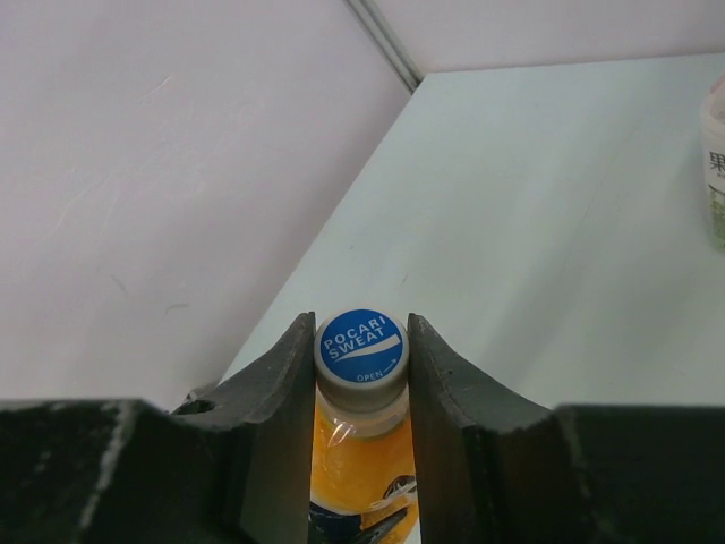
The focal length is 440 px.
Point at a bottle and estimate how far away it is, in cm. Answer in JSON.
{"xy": [364, 493], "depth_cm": 15.7}
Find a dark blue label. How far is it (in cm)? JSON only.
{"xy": [360, 345], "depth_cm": 12.9}
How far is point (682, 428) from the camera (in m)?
0.033
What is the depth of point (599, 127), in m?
0.541
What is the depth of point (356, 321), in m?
0.133
